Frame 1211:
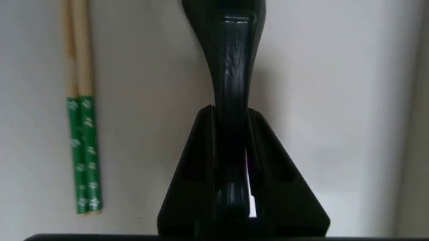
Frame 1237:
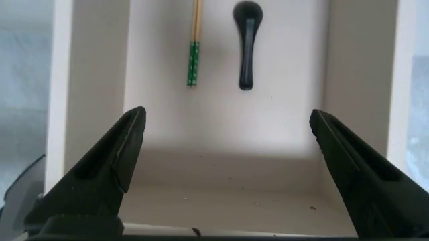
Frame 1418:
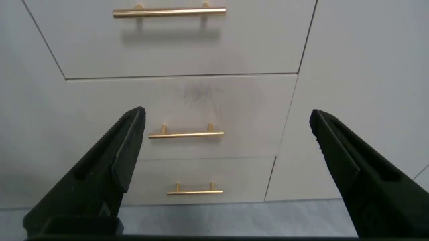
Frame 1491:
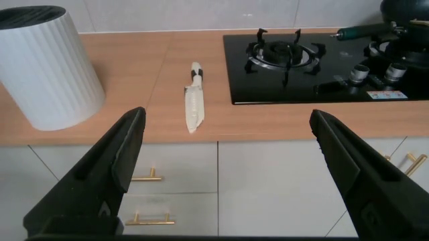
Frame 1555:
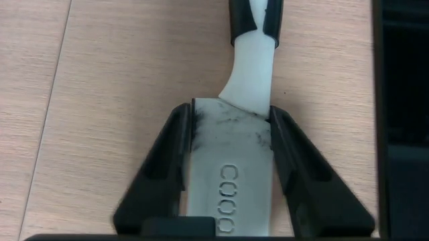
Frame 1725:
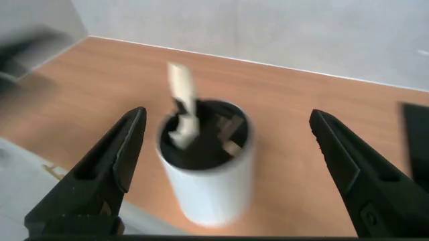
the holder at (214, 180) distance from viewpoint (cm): 31
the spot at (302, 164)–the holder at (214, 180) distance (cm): 27
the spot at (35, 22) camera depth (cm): 84
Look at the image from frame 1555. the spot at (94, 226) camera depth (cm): 11
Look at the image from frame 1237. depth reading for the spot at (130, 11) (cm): 35
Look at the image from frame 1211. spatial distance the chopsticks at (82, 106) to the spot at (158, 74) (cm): 5
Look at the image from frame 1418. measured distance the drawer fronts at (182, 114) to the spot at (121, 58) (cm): 14
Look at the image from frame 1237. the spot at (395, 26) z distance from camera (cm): 20
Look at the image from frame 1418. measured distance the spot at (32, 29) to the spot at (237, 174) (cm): 49
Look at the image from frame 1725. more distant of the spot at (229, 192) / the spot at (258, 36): spot at (258, 36)
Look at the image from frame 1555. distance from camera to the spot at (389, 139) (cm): 12
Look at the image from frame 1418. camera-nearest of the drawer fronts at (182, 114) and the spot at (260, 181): drawer fronts at (182, 114)
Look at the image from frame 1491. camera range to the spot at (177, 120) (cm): 42
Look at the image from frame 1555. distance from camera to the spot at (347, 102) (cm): 12
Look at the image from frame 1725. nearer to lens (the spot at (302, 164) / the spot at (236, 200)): spot at (236, 200)
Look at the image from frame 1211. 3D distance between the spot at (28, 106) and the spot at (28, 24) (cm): 5
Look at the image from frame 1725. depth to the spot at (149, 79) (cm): 81
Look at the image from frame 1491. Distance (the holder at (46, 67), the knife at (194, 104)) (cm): 26
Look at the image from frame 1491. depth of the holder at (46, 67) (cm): 36
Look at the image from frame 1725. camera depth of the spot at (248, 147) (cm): 33
